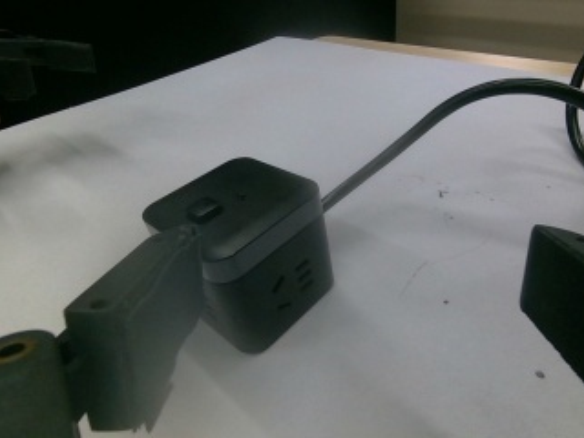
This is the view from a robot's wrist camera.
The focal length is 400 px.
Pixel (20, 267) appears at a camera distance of 0.263 metres.
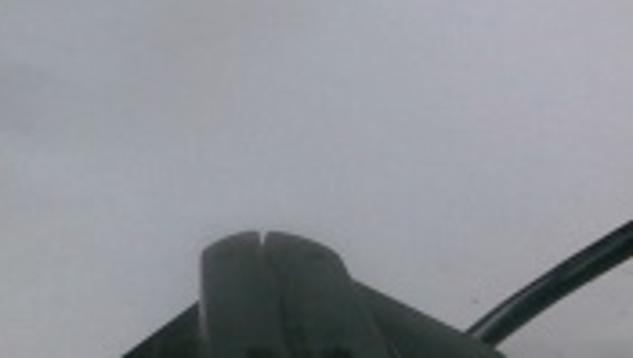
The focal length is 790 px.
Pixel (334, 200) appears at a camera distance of 0.278 metres.
